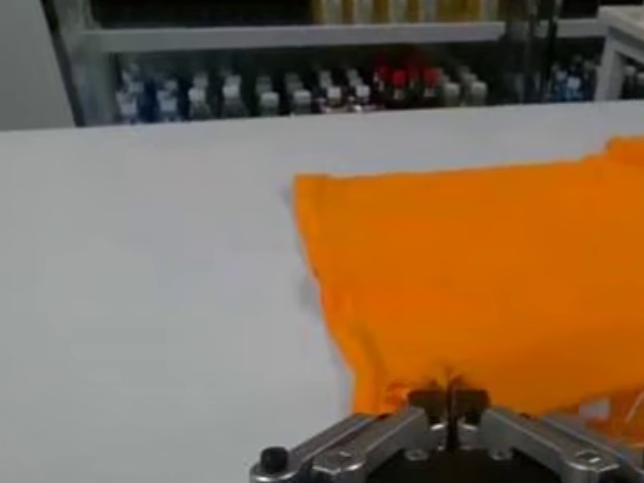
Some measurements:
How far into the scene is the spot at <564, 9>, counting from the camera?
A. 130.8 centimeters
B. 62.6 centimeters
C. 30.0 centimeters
A.
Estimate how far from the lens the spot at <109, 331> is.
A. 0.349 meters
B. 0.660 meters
A.
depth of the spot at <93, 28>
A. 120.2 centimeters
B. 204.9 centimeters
A.
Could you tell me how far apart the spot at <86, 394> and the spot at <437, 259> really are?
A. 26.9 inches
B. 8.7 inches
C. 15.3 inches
B.
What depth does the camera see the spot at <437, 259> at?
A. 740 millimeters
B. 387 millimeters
B.
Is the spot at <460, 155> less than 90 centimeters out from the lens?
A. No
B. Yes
B.
